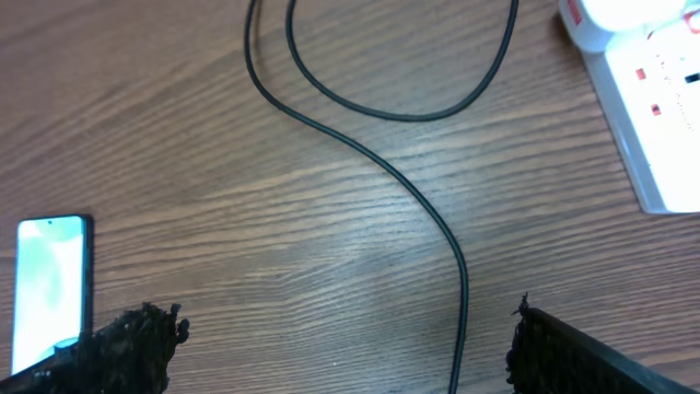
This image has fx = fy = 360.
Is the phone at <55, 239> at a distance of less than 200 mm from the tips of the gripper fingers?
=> No
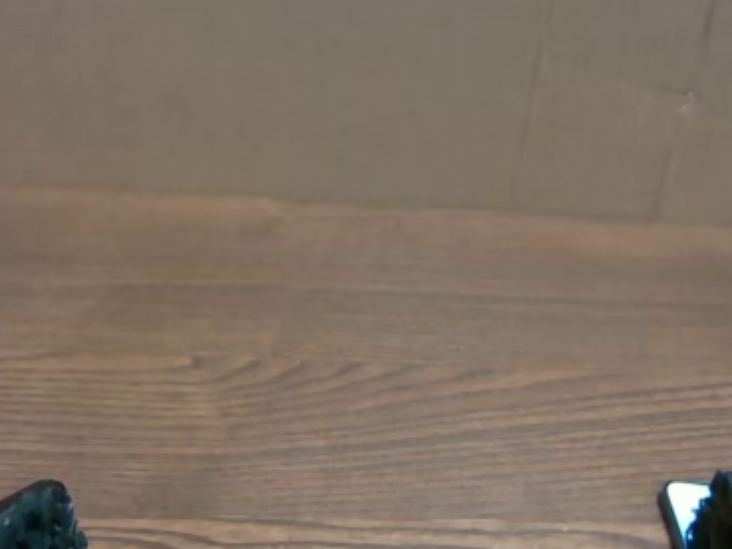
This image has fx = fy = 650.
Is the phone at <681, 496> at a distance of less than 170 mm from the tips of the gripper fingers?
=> No
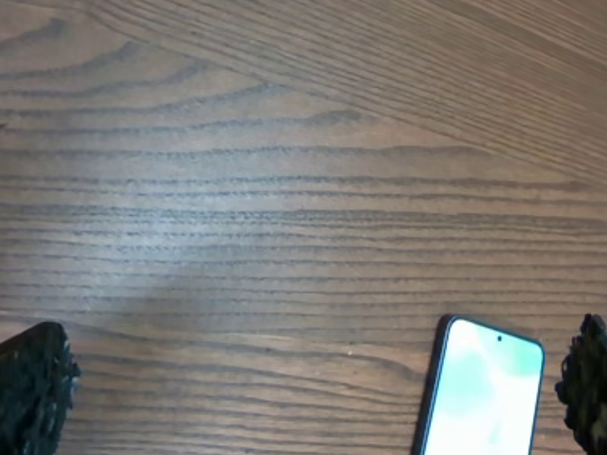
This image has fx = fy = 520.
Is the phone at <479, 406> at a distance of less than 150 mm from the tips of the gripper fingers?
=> No
